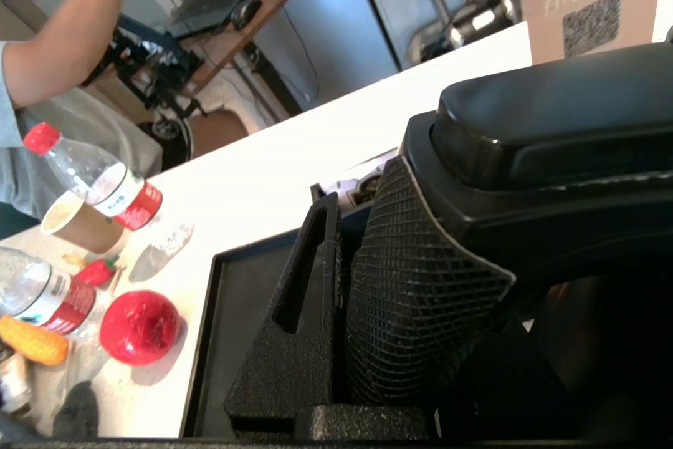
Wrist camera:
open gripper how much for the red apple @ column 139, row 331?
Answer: About 3.0 inches, judging by the image.
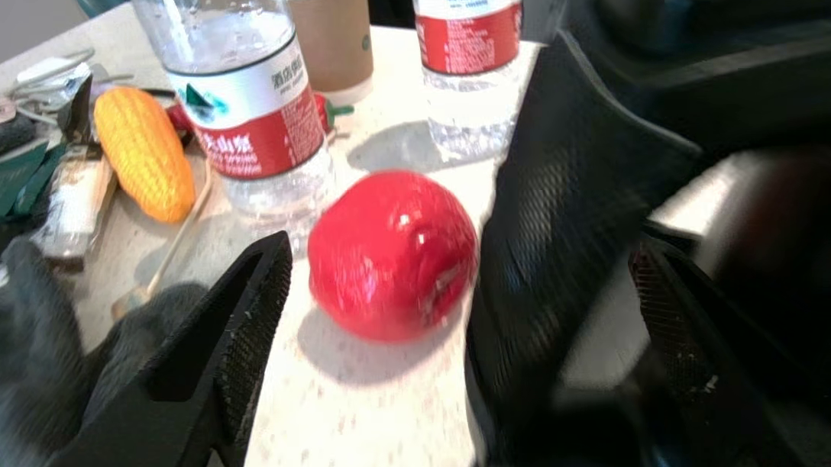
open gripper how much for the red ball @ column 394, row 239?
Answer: About 3.0 inches, judging by the image.
